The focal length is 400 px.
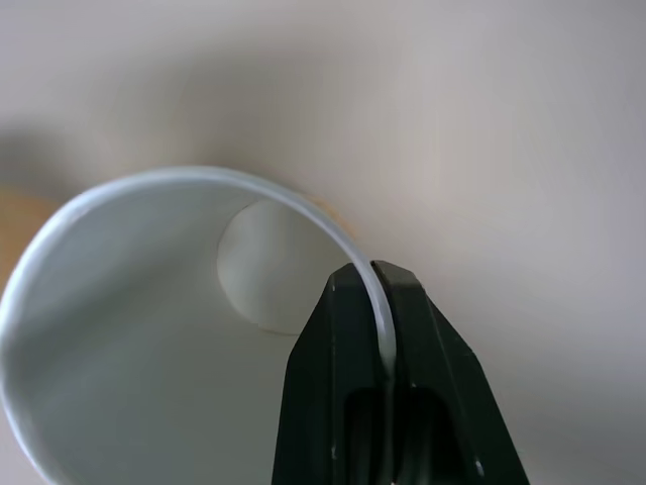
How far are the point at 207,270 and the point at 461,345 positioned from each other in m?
0.098

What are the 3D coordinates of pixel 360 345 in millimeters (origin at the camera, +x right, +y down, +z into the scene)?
(6, 16, 64)

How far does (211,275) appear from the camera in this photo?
0.142 metres

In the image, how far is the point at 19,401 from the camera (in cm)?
6.9

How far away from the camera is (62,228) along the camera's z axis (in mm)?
64

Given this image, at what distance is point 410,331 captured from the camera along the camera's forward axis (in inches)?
2.58

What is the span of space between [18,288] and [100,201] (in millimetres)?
22

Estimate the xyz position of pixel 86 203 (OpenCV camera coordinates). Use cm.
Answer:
(-3.8, -0.7, 6.3)

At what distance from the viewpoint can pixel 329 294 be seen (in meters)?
0.072

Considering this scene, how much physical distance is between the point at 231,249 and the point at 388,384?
0.097 m

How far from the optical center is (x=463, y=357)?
2.51 inches

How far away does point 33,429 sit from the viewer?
6.9 cm

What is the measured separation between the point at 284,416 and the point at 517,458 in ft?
0.109

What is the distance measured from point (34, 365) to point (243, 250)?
0.264ft

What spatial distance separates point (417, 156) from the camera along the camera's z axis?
16.5 centimetres

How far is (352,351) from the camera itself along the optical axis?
0.207ft

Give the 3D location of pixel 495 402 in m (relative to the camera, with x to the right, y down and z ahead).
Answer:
(0.026, 0.024, 0.059)
